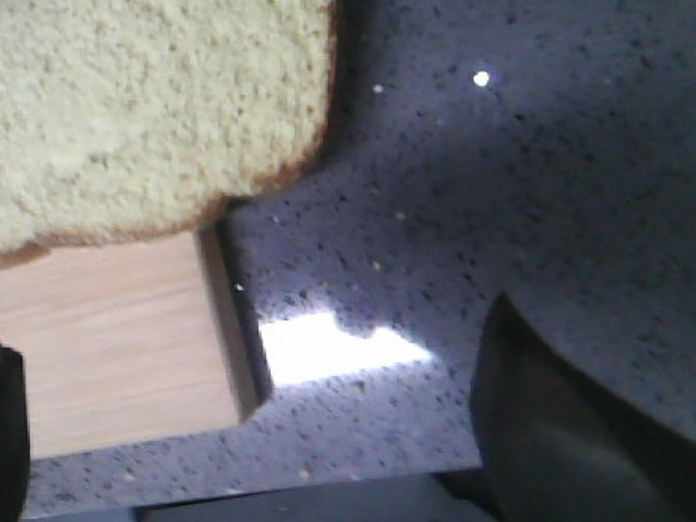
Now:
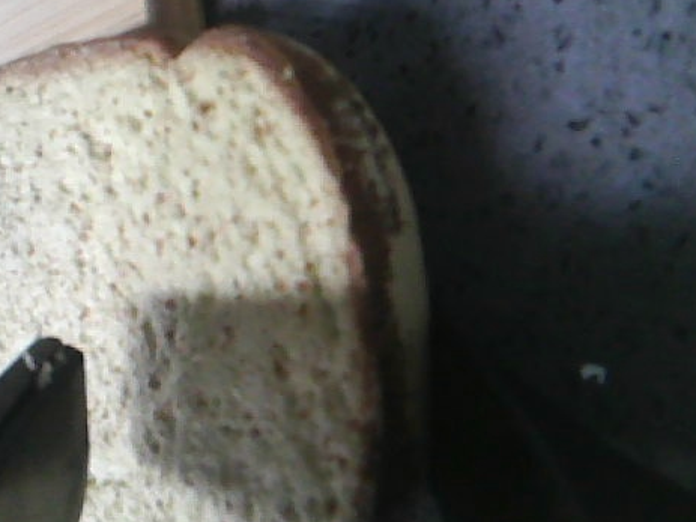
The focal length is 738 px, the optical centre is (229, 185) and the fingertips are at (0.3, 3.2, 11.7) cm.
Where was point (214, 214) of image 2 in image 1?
out of view
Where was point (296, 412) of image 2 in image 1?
[284, 18]
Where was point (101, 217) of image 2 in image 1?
out of view
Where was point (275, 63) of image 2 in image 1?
out of view
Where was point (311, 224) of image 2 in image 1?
out of view
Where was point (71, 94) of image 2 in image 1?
out of view
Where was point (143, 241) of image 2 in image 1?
out of view
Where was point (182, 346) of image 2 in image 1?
[195, 13]
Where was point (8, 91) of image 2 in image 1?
out of view
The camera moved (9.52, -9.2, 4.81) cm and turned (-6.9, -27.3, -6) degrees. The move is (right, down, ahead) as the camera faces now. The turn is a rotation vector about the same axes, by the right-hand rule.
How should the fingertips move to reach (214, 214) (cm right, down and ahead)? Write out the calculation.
Match in image 1: out of view, so can't triangulate
Depth: about 11.8 cm
Right of the camera = (x - centre x) * depth / focal length = (214 - 229) * 11.8 / 738 = -0.2 cm
Down from the camera = (y - centre y) * depth / focal length = (214 - 185) * 11.8 / 738 = 0.5 cm
Offset = (right, down, depth) - fingertips = (-0.2, 0.5, 11.8) - (0.3, 3.2, 11.7) = (-0.5, -2.7, 0.1) cm
Between the fingers? no
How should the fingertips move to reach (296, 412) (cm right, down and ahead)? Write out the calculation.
Match in image 1: (284, 18)
Lens distortion: small
With the camera's turn undone = (284, 18) rotated by (6.9, 27.3, 6) degrees = (722, -91)
Disparity in y = -91 - 412 = -503 px
Pixels from centre = -91 - 185 = -276 px
Depth = (focal length * move down - pixels from centre * move ahead) / disparity = (738 * (-9.2) - (-276) * 4.81) / (-503) = (-6789.6 - (-1327.56)) / (-503) = -5462.04 / (-503) = 10.9 cm
Right of the camera = (x - centre x) * depth / focal length = (296 - 229) * 10.9 / 738 = 1.0 cm
Down from the camera = (y - centre y) * depth / focal length = (412 - 185) * 10.9 / 738 = 3.4 cm
Offset = (right, down, depth) - fingertips = (1.0, 3.4, 10.9) - (0.3, 3.2, 11.7) = (0.7, 0.2, -0.8) cm
Between the fingers? yes
